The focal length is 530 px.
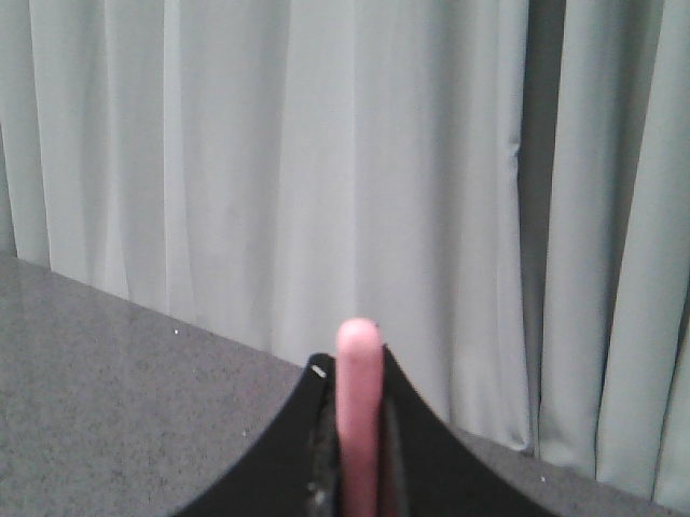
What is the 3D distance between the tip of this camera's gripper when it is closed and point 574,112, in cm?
39.8

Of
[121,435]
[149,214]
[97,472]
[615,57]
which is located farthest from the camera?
[149,214]

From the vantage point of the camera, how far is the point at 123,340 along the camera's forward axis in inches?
28.02

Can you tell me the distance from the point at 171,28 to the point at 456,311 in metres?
0.472

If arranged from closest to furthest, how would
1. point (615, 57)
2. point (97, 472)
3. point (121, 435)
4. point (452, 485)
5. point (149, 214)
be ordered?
1. point (452, 485)
2. point (615, 57)
3. point (97, 472)
4. point (121, 435)
5. point (149, 214)

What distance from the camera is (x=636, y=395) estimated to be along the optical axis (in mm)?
473

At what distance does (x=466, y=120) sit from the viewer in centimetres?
51.4

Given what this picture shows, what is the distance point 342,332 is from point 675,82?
41.5 centimetres

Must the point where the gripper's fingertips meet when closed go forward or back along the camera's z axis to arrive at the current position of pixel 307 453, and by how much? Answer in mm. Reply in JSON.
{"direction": "back", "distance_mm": 42}

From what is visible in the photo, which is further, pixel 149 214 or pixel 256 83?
pixel 149 214

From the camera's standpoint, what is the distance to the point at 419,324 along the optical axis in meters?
0.572

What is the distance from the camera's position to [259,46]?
0.609m

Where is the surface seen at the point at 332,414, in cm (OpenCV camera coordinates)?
(-0.1, 2.8, 8.8)

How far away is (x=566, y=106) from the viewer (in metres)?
0.439

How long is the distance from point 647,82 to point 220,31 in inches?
17.60

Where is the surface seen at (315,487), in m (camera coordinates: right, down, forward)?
(-0.003, 0.030, 0.067)

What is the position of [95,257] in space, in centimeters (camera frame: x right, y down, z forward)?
(-39.9, 1.9, 86.7)

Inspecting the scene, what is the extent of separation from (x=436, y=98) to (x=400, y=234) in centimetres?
14.0

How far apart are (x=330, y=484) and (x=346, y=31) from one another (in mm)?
535

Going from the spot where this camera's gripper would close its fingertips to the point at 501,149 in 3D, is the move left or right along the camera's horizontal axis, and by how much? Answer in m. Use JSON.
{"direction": "right", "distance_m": 0.139}

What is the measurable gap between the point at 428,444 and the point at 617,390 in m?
0.479

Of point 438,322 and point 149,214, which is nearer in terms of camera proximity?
point 438,322

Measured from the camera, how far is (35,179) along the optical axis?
909 mm

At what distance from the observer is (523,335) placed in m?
0.503

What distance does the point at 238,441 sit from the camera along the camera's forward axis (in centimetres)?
53.8

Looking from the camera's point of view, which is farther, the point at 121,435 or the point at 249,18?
the point at 249,18

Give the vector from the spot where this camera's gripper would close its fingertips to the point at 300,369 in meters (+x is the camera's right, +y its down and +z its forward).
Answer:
(-0.055, 0.124, 0.552)
